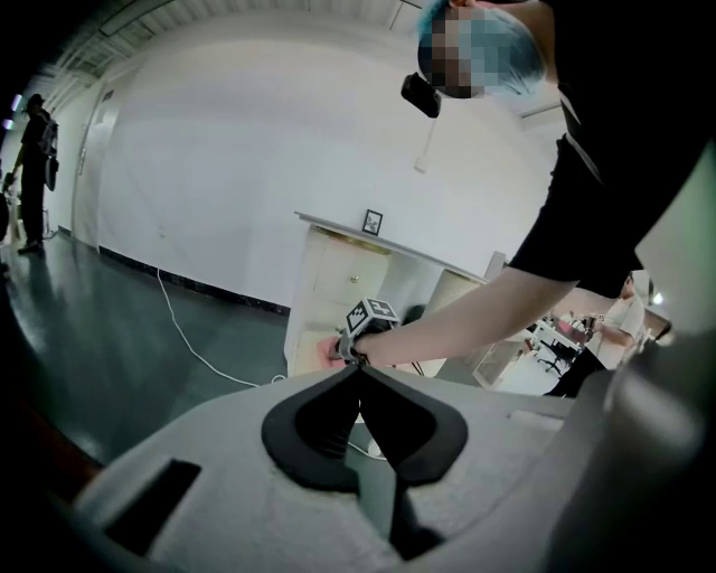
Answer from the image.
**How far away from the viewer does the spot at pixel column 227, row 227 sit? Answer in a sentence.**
The camera sees the spot at pixel column 227, row 227 at a depth of 929 millimetres.

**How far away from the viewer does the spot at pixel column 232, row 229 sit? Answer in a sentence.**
The camera sees the spot at pixel column 232, row 229 at a depth of 940 millimetres.

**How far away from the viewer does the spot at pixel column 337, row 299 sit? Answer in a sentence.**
The camera sees the spot at pixel column 337, row 299 at a depth of 630 millimetres.

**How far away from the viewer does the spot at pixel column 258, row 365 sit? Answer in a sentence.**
The camera sees the spot at pixel column 258, row 365 at a depth of 755 millimetres.

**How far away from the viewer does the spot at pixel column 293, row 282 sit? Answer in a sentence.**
The camera sees the spot at pixel column 293, row 282 at a depth of 1128 millimetres.

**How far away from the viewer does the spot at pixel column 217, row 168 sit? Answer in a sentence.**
The camera sees the spot at pixel column 217, row 168 at a depth of 781 millimetres.

